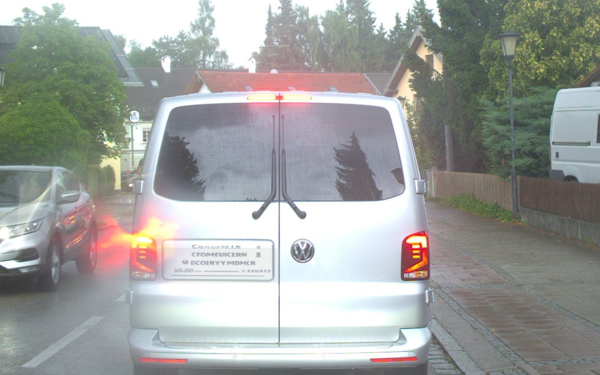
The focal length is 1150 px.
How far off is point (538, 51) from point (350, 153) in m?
21.9

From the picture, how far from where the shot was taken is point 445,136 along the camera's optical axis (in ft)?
133

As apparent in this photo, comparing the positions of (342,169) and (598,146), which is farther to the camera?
(598,146)

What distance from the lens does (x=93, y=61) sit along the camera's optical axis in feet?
176

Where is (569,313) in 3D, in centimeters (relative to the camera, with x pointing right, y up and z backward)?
(275, -128, -1173)

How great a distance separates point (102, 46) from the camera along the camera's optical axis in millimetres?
56091

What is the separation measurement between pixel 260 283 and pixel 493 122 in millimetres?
21290

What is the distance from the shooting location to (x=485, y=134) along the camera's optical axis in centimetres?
3063

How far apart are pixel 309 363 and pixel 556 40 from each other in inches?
902

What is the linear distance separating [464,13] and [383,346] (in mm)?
26185

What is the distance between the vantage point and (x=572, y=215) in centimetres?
2101

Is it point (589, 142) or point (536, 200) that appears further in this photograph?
point (536, 200)

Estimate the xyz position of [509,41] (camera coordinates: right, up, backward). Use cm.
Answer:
(536, 372, -2938)

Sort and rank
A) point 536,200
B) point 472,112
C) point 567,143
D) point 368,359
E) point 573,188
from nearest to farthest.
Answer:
point 368,359
point 573,188
point 567,143
point 536,200
point 472,112

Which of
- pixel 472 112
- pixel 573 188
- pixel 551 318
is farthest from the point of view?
pixel 472 112

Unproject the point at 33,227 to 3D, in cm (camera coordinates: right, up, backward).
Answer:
(-327, -49, -1410)

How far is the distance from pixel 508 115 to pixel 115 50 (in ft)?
98.5

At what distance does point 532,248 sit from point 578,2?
35.9 feet

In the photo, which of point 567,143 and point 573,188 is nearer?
point 573,188

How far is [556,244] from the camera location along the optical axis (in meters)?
19.5

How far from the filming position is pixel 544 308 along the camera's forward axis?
39.2 ft

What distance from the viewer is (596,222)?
19.2 meters

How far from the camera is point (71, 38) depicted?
2053 inches
